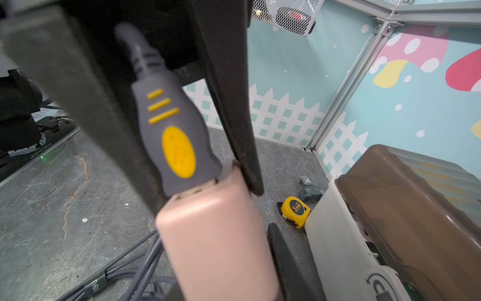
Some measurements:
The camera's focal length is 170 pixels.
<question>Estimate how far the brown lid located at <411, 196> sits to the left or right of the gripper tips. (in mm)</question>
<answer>Right 195 mm</answer>
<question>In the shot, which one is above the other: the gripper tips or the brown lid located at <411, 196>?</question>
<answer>The brown lid located at <411, 196></answer>
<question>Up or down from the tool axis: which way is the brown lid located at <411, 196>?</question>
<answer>Down</answer>
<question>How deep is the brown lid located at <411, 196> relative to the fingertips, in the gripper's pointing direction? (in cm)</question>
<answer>Approx. 8 cm</answer>
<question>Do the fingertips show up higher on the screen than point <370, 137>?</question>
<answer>No</answer>
